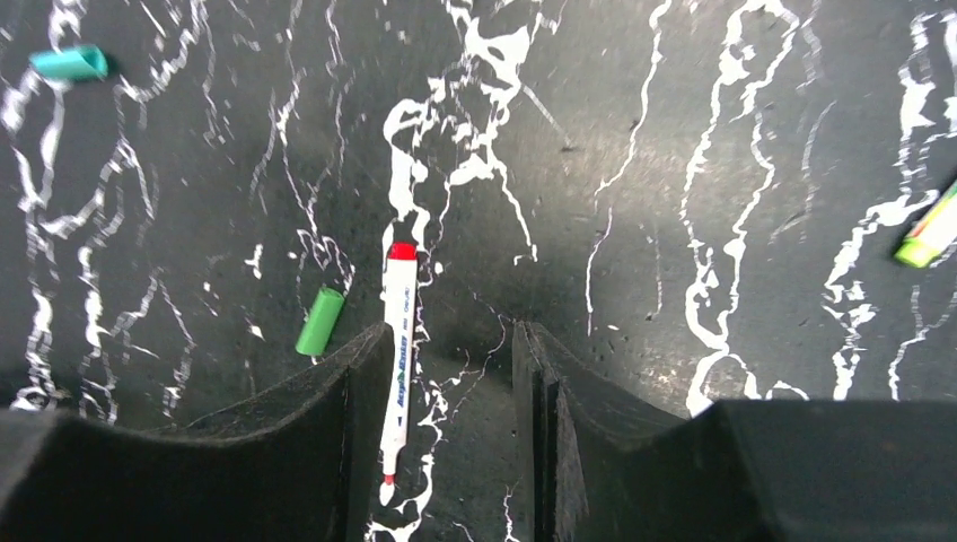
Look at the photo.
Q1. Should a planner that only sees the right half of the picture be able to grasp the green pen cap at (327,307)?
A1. no

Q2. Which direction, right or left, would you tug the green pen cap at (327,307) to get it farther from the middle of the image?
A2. left

